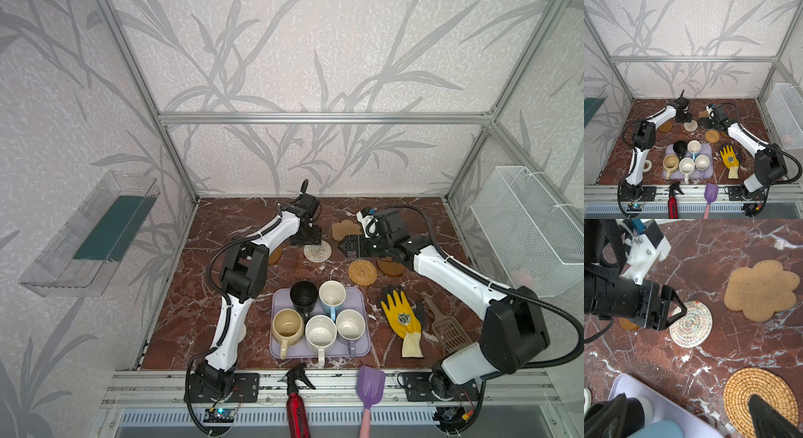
Question: What left-right shift would put the TCP in line with the rattan coaster at (768, 385)?
Answer: Roughly 0.136 m right.

Question: After a 0.03 m push forward along its pointing axis, is the end effector still shy of the rattan coaster at (768, 385)?
Answer: yep

